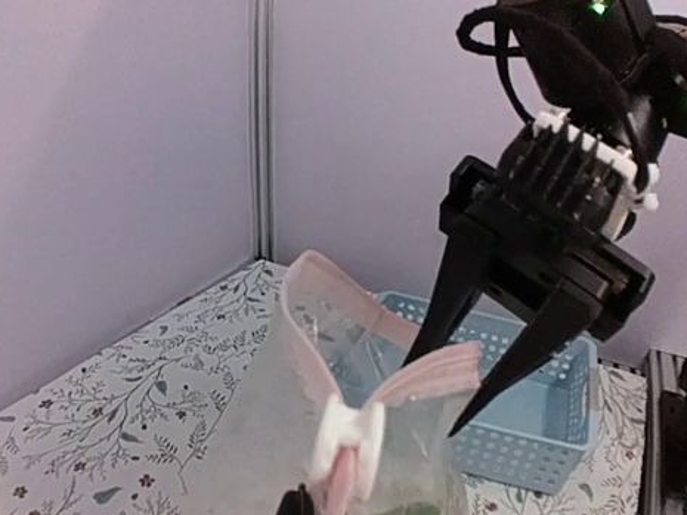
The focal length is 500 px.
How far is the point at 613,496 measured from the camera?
0.457m

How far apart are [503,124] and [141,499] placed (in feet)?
2.184

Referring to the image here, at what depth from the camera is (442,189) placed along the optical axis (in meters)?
0.778

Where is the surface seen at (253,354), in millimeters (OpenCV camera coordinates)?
(-123, 134, 676)

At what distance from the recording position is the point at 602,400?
0.605m

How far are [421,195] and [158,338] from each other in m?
0.462

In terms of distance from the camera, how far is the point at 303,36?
794mm

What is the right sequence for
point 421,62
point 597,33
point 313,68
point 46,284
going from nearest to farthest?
1. point 597,33
2. point 46,284
3. point 421,62
4. point 313,68

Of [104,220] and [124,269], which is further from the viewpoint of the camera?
[124,269]

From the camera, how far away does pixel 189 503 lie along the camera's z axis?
435 mm

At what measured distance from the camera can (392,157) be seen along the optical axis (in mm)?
800

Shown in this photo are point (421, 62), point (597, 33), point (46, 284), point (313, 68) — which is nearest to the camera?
point (597, 33)

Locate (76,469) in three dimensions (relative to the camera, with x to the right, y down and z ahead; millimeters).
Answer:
(-283, 230, 455)

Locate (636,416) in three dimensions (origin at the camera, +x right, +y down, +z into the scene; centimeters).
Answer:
(38.9, 20.9, 56.9)

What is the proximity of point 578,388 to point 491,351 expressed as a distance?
0.136 meters

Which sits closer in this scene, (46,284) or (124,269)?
(46,284)

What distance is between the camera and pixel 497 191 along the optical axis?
0.215 m

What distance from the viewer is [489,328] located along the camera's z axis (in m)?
0.635

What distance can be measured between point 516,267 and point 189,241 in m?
0.671

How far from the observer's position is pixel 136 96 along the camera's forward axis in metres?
0.626

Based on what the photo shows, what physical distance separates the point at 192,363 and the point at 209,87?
425 millimetres

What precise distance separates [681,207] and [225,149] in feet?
2.386

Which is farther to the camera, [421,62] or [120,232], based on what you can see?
[421,62]
